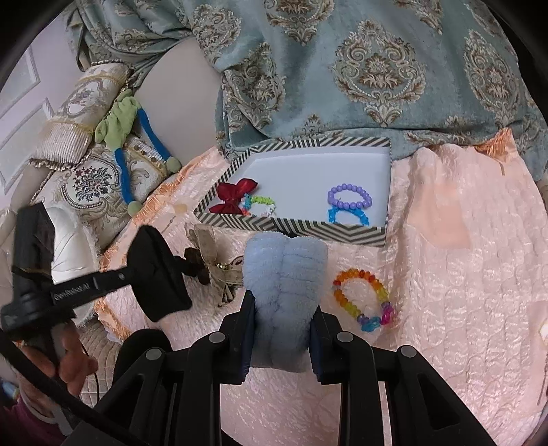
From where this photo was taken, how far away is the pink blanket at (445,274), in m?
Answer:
0.171 meters
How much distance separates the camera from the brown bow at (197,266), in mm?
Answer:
281 millimeters
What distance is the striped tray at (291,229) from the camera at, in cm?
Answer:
28.1 centimeters
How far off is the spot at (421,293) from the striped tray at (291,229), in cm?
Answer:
18.0 centimeters
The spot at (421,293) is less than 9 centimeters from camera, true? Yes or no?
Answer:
no
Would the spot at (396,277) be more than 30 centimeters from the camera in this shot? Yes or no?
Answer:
no
